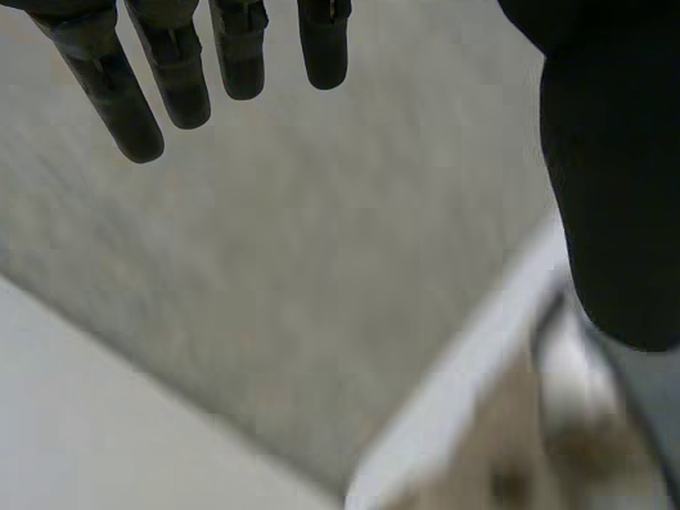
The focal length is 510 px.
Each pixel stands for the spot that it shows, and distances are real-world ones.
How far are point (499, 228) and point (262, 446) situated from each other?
37.1 cm

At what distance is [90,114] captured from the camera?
519 mm

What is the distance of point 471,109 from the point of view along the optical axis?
0.57 meters

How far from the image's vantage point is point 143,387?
20.87 inches

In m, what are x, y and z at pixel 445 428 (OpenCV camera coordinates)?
(0.104, 0.171, 0.490)

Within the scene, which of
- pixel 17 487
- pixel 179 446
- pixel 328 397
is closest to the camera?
pixel 17 487

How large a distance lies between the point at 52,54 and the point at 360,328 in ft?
1.40

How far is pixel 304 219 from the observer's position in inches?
21.87

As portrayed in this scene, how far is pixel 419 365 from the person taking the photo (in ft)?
1.92

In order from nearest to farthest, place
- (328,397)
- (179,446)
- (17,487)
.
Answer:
(17,487), (179,446), (328,397)

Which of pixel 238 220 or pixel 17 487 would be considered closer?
pixel 17 487

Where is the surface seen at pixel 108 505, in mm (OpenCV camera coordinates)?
(-184, 199, 390)

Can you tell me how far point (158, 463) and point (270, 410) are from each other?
0.467 ft

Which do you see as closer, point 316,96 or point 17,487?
point 17,487

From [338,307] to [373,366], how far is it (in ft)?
0.27

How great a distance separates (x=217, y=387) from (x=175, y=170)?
0.24m

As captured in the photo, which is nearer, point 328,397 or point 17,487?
point 17,487

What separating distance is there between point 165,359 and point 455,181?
0.38m

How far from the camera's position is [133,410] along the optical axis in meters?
0.49

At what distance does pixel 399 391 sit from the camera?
0.58 meters

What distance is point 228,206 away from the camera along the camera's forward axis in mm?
545

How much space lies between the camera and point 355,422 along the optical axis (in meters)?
0.58

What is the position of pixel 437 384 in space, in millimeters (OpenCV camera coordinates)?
(110, 147, 564)
